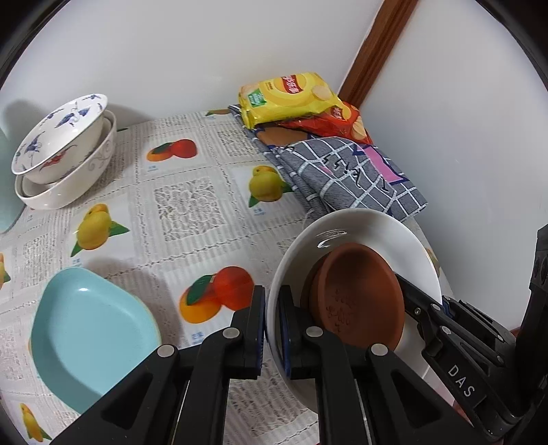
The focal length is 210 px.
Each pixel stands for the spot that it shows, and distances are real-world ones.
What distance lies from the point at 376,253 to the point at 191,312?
0.575 feet

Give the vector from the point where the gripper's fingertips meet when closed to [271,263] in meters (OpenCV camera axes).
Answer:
(0.001, -0.006, 0.111)

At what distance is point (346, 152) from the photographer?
0.319m

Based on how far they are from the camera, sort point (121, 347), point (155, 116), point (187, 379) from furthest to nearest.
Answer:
point (155, 116)
point (121, 347)
point (187, 379)

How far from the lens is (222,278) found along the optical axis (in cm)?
21.8

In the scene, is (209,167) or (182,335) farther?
(209,167)

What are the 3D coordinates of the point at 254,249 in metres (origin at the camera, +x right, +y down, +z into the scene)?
(-0.018, 0.013, 0.246)

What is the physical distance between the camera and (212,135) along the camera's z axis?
12.88 inches

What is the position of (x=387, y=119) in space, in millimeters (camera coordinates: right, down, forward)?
(322, -325, 446)

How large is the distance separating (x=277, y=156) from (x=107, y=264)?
0.897ft

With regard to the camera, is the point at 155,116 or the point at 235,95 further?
the point at 235,95

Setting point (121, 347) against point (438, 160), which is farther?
point (438, 160)

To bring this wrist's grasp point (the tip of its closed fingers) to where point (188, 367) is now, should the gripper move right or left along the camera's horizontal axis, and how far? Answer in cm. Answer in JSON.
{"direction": "left", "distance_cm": 3.0}

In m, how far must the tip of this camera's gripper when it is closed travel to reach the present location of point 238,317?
0.043

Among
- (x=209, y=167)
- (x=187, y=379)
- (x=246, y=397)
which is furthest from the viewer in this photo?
(x=209, y=167)

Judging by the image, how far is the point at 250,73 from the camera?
342 millimetres

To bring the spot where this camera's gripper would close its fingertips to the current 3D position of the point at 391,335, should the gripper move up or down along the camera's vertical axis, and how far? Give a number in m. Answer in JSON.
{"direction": "down", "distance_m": 0.025}

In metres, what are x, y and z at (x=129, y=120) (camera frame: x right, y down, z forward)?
(-0.272, -0.228, 0.293)

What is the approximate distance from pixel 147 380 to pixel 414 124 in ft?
2.050

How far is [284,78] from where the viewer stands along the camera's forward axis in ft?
1.008

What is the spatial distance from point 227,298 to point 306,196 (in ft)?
0.548

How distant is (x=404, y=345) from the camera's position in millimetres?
114

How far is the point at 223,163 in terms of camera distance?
0.298m

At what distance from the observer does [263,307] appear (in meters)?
0.095

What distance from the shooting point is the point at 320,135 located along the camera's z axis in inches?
15.11

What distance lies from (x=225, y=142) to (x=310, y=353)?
0.340 m

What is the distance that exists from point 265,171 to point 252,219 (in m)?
0.084
